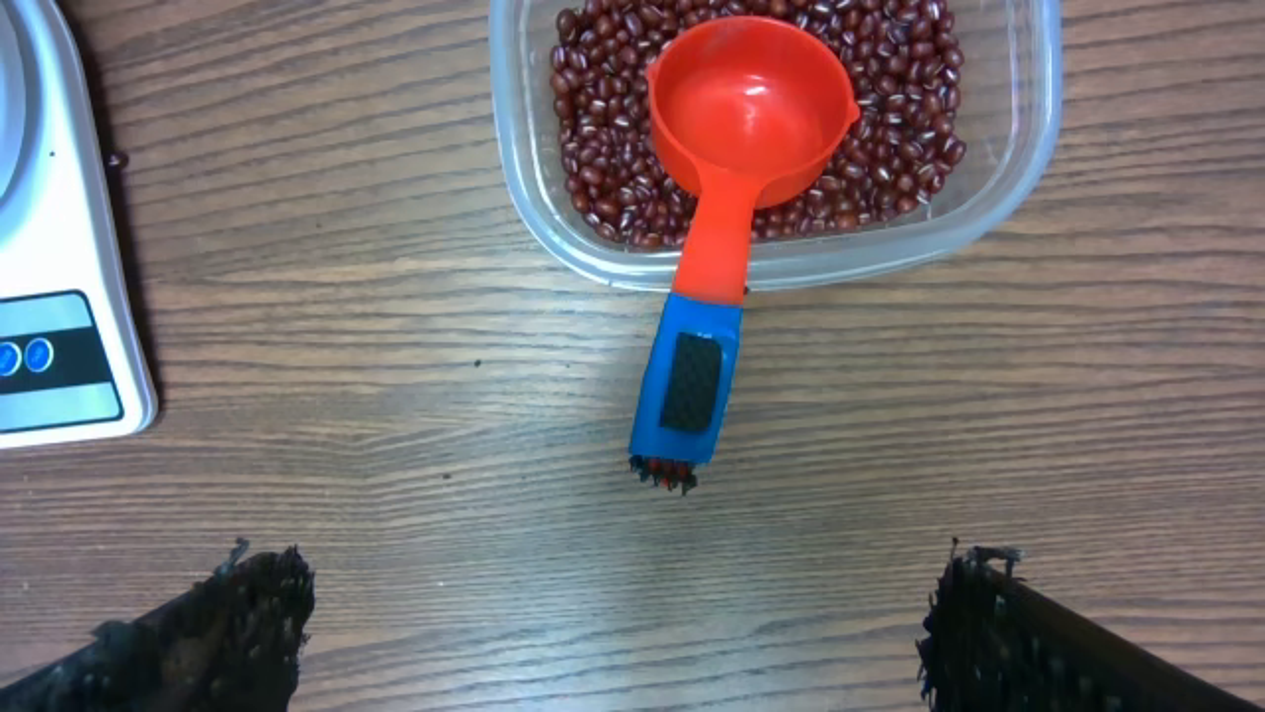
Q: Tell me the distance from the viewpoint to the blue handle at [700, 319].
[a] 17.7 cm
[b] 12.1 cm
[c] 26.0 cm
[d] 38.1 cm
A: [a]
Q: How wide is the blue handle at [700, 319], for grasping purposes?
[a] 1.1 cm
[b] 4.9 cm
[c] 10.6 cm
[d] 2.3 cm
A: [d]
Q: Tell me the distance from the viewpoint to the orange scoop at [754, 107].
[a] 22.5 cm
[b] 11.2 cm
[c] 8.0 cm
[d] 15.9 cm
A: [a]
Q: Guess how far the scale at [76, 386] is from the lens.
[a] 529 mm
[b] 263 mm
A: [b]
